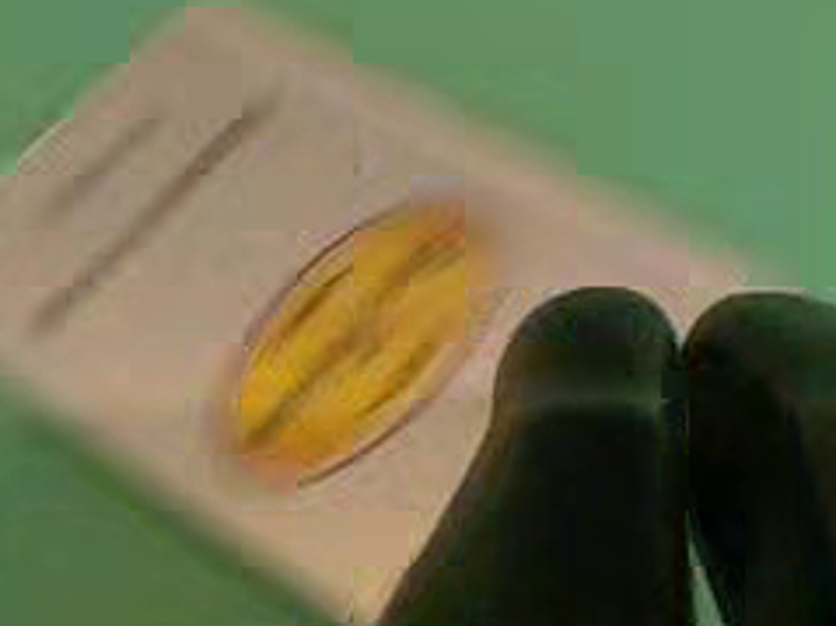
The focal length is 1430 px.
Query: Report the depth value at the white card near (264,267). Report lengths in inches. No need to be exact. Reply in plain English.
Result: Looking through the camera, the white card near (264,267) is about 7 in away.
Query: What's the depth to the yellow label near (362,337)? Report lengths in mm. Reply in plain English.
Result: The z-distance from the camera to the yellow label near (362,337) is 170 mm.
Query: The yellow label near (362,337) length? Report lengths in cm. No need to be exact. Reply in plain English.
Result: The longest side of the yellow label near (362,337) is approximately 4 cm.
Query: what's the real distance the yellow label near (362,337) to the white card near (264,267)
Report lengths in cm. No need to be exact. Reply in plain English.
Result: The straight-line distance between the yellow label near (362,337) and the white card near (264,267) is 2 cm.
